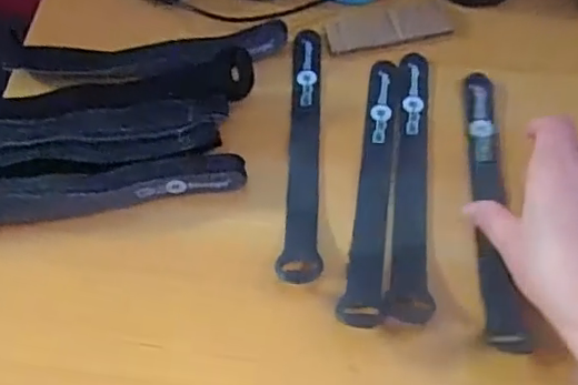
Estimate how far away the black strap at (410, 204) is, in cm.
39.5
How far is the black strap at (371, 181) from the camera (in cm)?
39.1
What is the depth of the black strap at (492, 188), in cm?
39.1
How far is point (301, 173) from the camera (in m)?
0.40
